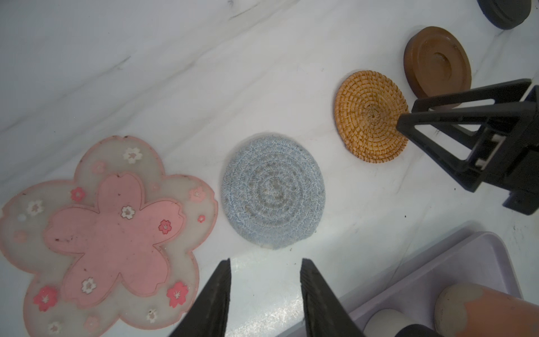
Where would you grab the pink flower coaster @ x=105, y=233, its left or right side, to pull it in toward the middle of the image?
[A] right
[B] left

A

Which side edge of the image is the pink flower coaster @ x=105, y=233 close to, right or left?
[A] left
[B] right

A

